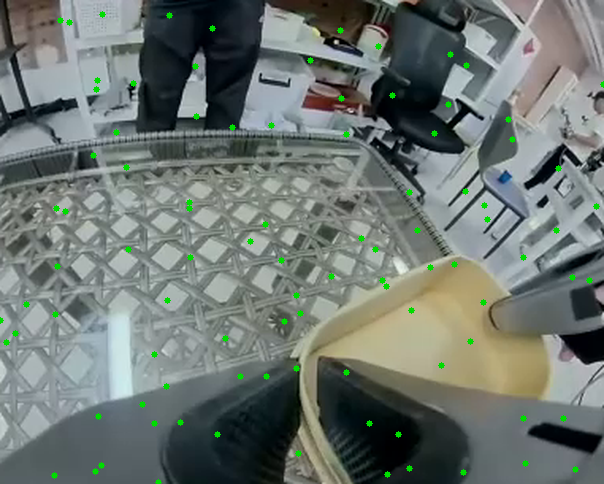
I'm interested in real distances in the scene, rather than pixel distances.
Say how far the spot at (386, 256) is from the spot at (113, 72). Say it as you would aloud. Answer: two hundred four centimetres
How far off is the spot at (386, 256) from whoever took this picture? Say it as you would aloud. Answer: twenty-six centimetres
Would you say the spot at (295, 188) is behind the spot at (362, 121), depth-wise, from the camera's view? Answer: no
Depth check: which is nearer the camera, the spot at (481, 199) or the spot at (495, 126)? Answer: the spot at (495, 126)
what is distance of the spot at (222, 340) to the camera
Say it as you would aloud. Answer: seventeen centimetres
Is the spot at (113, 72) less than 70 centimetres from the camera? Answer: no
